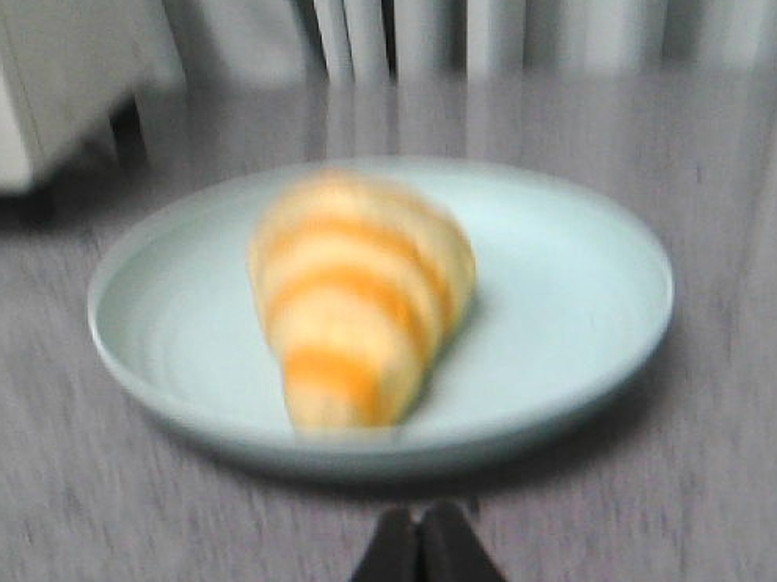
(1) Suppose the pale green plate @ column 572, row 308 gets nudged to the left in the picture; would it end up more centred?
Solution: yes
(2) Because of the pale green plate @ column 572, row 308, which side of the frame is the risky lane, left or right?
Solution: right
